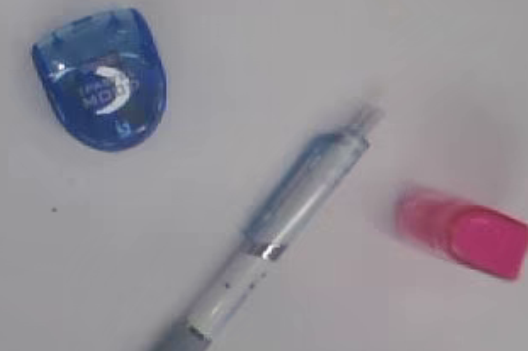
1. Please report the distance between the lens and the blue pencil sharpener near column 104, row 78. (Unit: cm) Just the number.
24.7
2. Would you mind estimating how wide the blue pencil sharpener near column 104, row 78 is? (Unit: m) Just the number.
0.036
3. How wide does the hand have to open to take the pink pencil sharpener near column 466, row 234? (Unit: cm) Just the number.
1.9
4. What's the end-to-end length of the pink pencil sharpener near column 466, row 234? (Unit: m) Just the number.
0.046
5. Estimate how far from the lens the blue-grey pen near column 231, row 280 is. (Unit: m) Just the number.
0.277
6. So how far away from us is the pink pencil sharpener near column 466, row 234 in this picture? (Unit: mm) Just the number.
256
